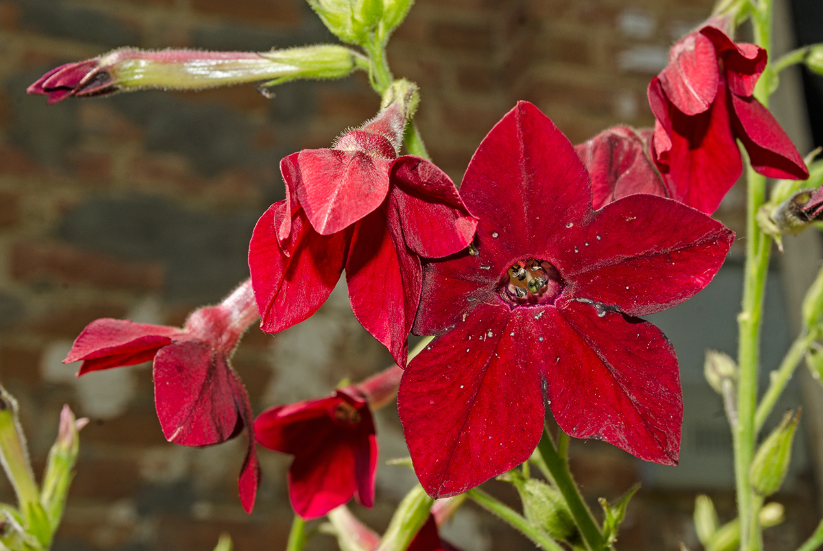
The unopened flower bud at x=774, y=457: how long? close to 1.6 cm
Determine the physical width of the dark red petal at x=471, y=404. It's about 1.8 cm across.
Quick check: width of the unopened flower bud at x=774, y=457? About 0.6 cm, judging by the image.
